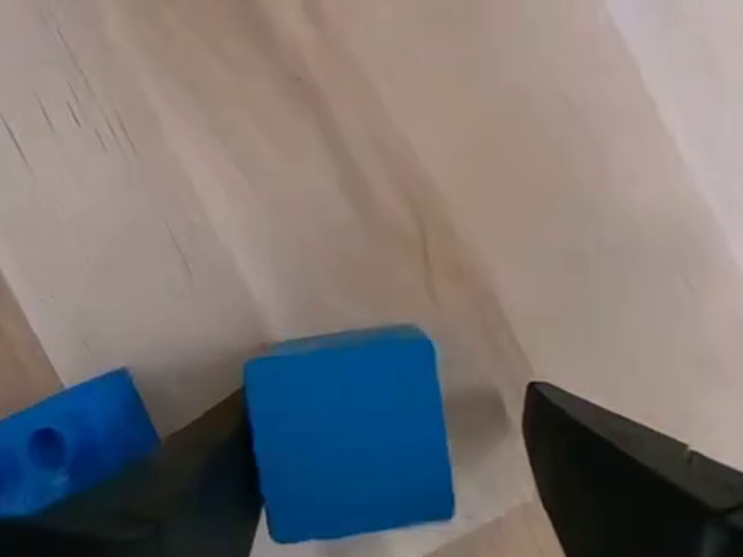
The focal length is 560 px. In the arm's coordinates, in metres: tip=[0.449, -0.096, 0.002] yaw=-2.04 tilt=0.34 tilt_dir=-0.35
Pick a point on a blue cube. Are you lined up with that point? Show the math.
Blue cube: at (350, 434)
Where the gripper would land: (406, 404)
Gap right in the image ≈ -0.010 m
Gap up in the image ≈ -0.001 m
Image right, in the arm's axes = (cos(yaw), sin(yaw)) = (cos(-2.04), sin(-2.04)) = (-0.452, -0.892)
Image up, in the arm's axes = (-sin(yaw), cos(yaw)) = (0.892, -0.452)
Move = gap right × image right + gap up × image up = -0.010 × (-0.452, -0.892) + (-0.001) × (0.892, -0.452) = (0.004, 0.009) m
New position = tip + move = (0.449, -0.096) + (0.004, 0.009) = (0.453, -0.087) m
Distance to move = √(0.004² + 0.009²) = 0.010 m
Lined up (within 0.02 m)? 0.010 < 0.02, so yes
